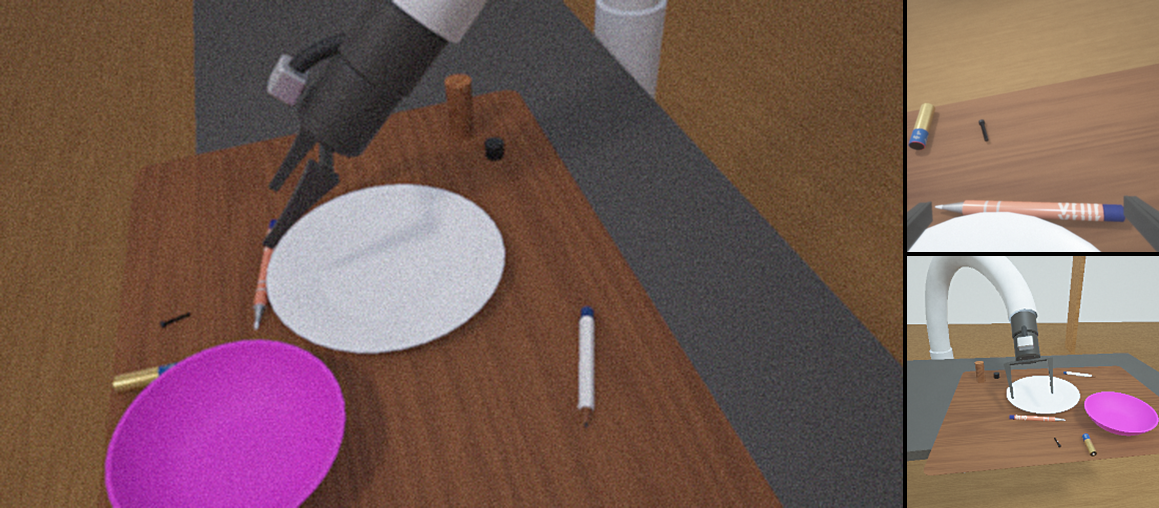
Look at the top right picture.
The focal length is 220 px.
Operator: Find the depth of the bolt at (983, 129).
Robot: roughly 8.1 inches
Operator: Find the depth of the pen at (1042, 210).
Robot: roughly 5.9 inches
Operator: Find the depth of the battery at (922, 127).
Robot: roughly 8.2 inches
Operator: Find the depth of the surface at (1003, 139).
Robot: roughly 8.0 inches
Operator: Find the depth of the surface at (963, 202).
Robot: roughly 6.3 inches
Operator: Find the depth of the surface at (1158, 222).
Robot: roughly 3.2 inches
